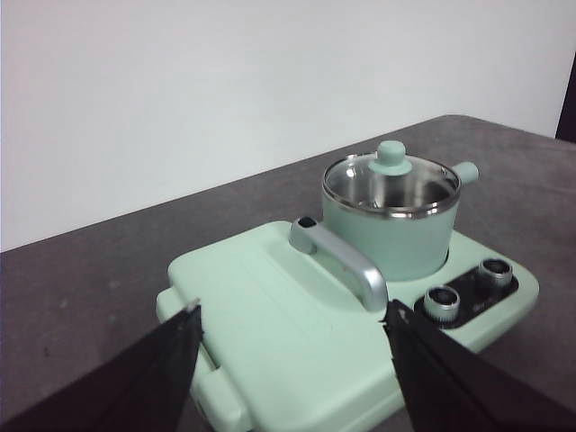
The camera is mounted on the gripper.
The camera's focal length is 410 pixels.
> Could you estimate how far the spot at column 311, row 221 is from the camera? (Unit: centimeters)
44.2cm
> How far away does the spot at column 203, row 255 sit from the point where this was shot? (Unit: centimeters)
47.1cm
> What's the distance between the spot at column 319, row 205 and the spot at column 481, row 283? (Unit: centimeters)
34.2cm
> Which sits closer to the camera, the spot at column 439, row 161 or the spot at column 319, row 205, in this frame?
The spot at column 319, row 205
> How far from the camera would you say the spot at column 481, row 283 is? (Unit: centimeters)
43.6cm
